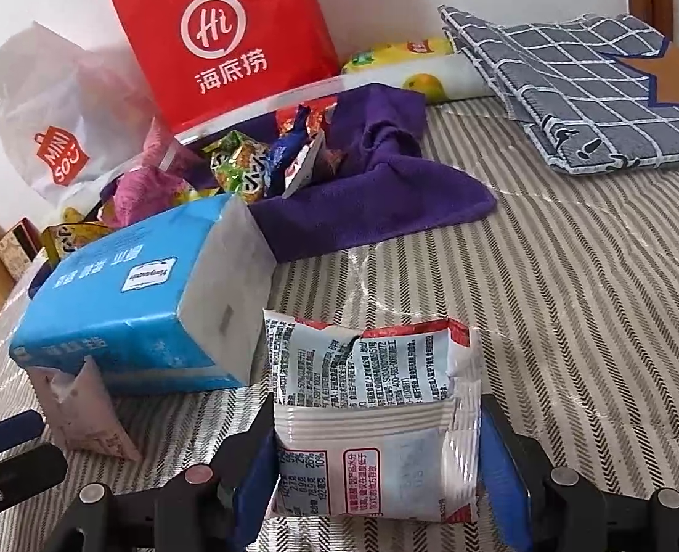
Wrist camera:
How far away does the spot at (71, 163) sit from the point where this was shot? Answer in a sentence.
The depth of the spot at (71, 163) is 429 millimeters.
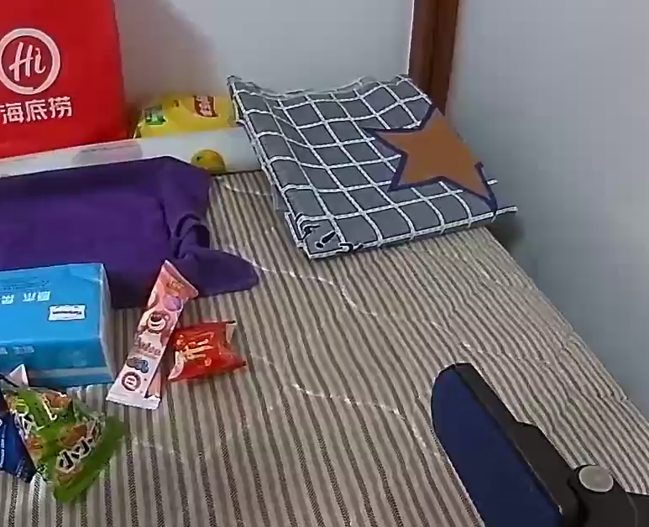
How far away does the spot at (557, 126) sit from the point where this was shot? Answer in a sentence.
The depth of the spot at (557, 126) is 553 millimeters.
